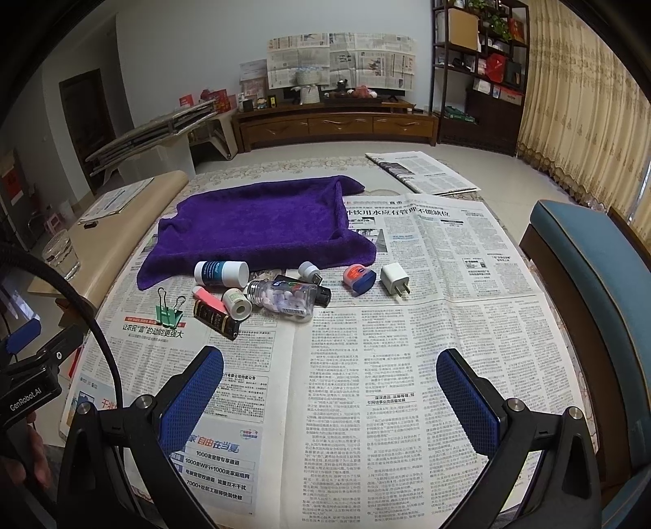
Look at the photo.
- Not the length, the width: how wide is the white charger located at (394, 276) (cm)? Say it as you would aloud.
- three centimetres
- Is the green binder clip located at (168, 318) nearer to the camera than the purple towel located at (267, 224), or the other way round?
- the green binder clip
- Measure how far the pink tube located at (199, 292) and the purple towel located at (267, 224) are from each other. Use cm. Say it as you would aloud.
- seventeen centimetres
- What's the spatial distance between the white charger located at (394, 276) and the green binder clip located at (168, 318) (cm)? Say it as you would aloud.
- thirty-one centimetres
